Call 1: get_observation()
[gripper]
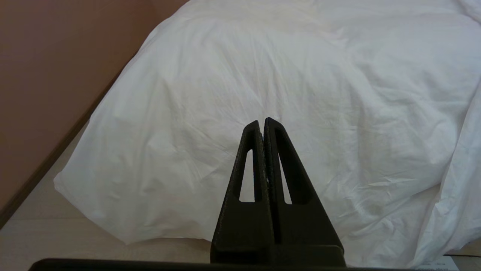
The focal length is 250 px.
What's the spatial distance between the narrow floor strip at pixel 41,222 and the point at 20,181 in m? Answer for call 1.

About 0.239 m

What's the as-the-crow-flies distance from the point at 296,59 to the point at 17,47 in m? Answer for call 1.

About 1.202 m

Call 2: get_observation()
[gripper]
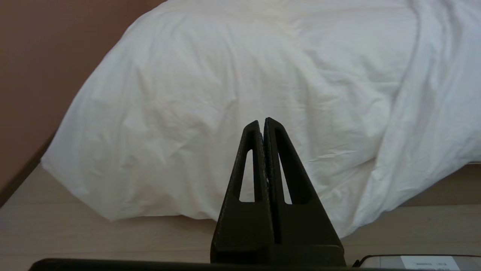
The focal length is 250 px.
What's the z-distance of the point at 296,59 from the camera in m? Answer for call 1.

About 0.424 m

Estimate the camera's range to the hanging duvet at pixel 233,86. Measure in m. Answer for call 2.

About 0.480 m

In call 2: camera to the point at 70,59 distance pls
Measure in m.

About 1.384 m

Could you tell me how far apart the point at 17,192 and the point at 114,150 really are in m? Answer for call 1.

About 0.826 m

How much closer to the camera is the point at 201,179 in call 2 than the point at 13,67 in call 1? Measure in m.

0.436 m

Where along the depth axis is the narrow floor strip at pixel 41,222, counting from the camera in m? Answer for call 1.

About 0.874 m

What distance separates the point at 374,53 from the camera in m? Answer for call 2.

About 0.463 m

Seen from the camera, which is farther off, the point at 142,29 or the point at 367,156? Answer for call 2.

The point at 142,29

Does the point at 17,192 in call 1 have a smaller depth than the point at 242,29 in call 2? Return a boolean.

False

